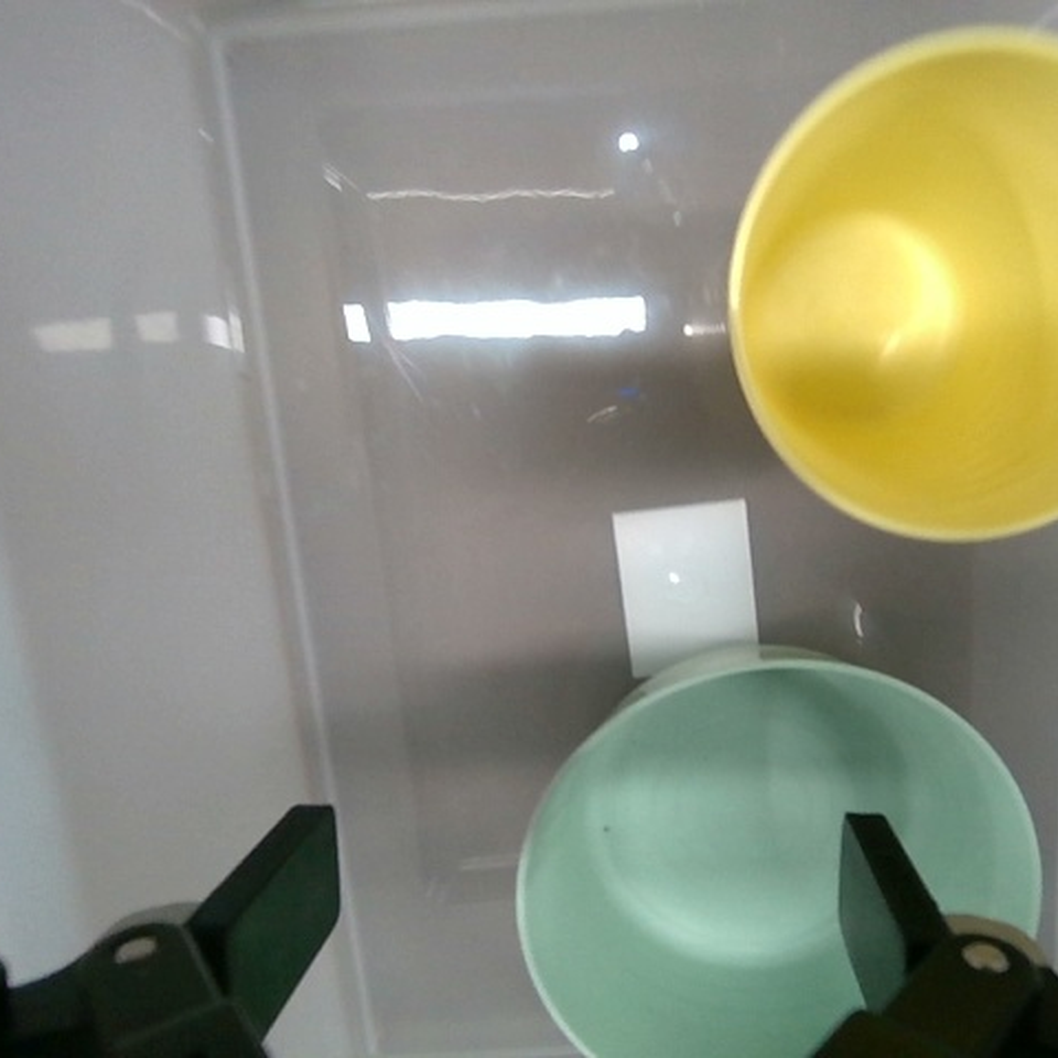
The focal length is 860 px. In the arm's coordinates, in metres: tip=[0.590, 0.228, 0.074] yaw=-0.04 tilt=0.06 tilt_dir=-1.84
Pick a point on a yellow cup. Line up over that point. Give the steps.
Yellow cup: at (979, 252)
Spot straight below the gripper: (612, 724)
Gap right in the image ≈ 0.086 m
Gap up in the image ≈ 0.120 m
Image right, in the arm's axes = (cos(yaw), sin(yaw)) = (cos(-0.04), sin(-0.04)) = (0.999, -0.040)
Image up, in the arm's axes = (-sin(yaw), cos(yaw)) = (0.040, 0.999)
Move = gap right × image right + gap up × image up = 0.086 × (0.999, -0.040) + 0.120 × (0.040, 0.999) = (0.091, 0.116) m
Target = tip + move = (0.590, 0.228) + (0.091, 0.116) = (0.681, 0.344) m
Distance to move = √(0.091² + 0.116²) = 0.147 m
Lined up already (within 0.02 m)? 0.147 ≥ 0.02, so no
